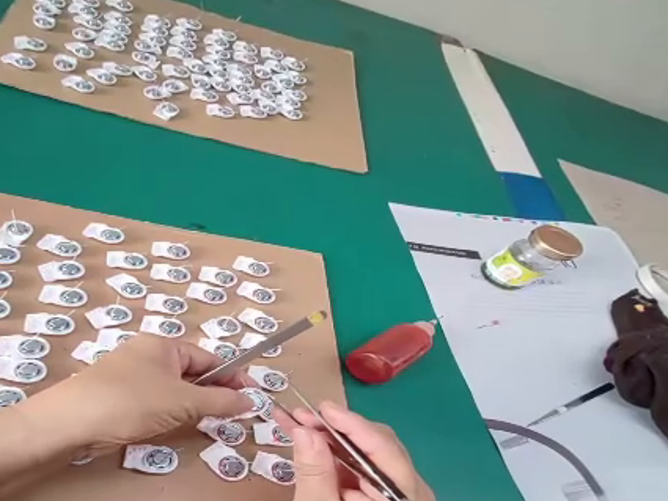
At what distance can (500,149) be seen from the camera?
2.647 feet

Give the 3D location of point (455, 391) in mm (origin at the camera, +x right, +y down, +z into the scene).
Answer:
(100, 154, 414)

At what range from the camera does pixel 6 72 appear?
0.47 metres

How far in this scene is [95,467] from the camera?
8.39 inches

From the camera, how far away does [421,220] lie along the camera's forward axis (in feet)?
1.94

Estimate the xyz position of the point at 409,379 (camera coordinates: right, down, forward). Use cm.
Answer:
(6.2, 13.7, 40.0)

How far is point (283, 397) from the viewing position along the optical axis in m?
0.32

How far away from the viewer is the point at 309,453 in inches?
8.43

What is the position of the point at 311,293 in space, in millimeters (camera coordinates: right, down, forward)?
(-18, 48, 423)

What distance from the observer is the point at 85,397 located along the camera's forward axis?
17.4 cm

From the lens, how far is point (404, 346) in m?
0.38

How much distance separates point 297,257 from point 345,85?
0.41 meters

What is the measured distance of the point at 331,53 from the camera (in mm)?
792

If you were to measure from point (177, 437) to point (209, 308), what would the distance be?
13.5 cm

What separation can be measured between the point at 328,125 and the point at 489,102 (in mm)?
338
